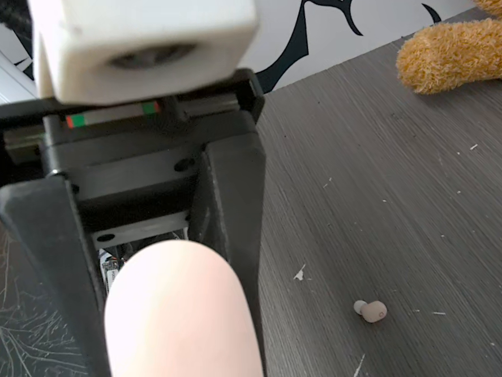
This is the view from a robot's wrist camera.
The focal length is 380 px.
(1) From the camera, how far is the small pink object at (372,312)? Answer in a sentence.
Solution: The depth at the small pink object at (372,312) is 34.6 centimeters.
